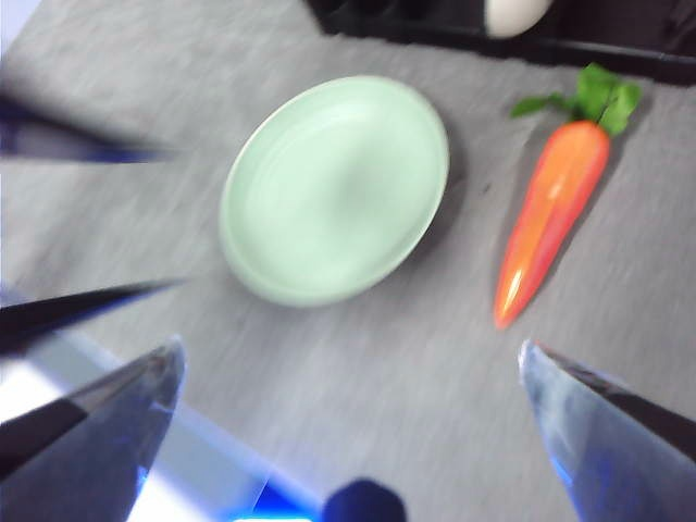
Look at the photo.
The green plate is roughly 21.8 centimeters across.
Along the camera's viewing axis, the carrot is 31.9 centimeters out.
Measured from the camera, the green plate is 42.4 centimeters away.
